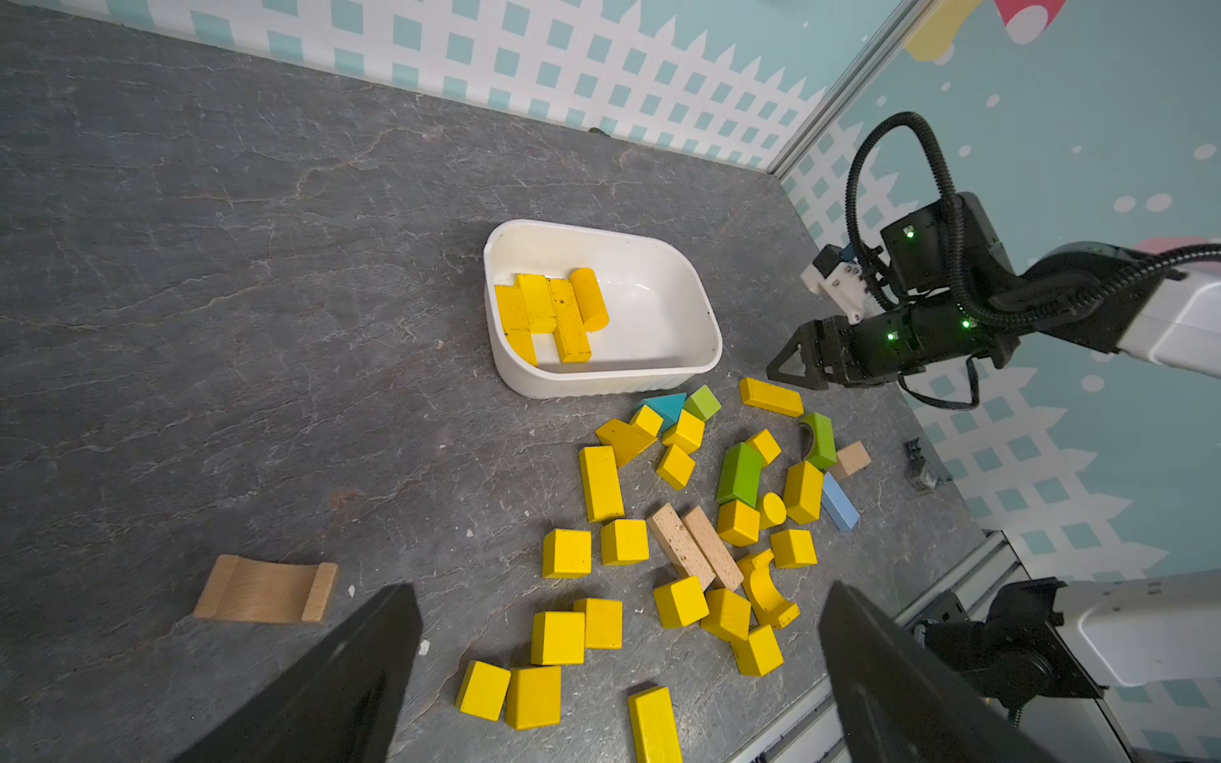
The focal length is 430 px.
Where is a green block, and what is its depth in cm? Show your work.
Position in the image: (744, 459)
Edge pixels: (736, 499), (746, 443)
Apparent size = √((746 - 736)² + (499 - 443)²) = 57 px
Real size ≈ 5.9 cm
Distance = focal length · real size / apparent size = 430 · 5.9 / 57 = 44.5 cm
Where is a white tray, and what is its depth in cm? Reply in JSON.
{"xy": [659, 343], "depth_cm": 50.7}
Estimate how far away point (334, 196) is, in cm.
40.4
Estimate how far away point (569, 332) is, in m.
0.434
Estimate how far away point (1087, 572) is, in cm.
58.1
